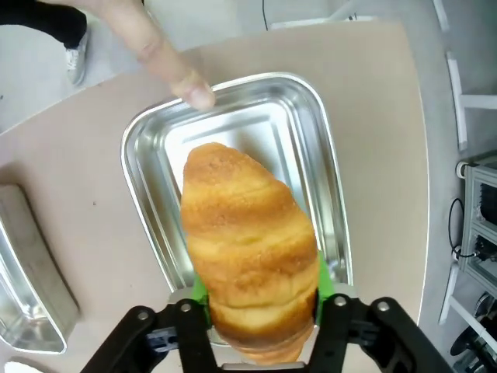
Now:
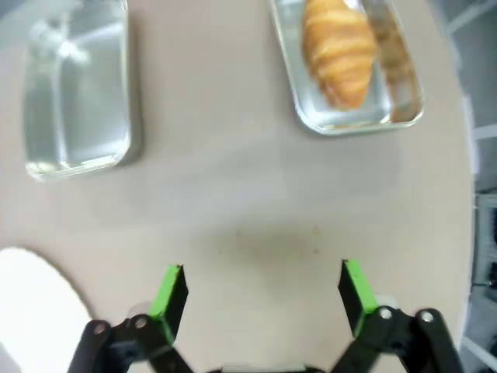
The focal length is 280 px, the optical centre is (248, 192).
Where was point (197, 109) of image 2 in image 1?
[112, 282]
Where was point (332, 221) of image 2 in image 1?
hidden
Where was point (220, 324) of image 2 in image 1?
out of view
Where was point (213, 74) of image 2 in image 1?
[114, 248]
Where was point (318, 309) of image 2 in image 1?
out of view
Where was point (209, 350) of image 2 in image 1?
out of view
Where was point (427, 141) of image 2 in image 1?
[369, 275]
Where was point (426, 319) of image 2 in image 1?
on the gripper
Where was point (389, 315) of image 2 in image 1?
on the gripper
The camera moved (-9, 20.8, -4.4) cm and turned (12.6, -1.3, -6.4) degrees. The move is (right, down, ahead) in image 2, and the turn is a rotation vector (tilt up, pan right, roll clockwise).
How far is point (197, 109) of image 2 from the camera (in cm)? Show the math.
Match in image 1: (112, 282)
Lens distortion: too large to triangulate
Estimated depth ≈ 26.8 cm
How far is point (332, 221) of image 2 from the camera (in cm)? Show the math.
Match in image 1: hidden, so can't triangulate
Estimated depth ≈ 27.6 cm
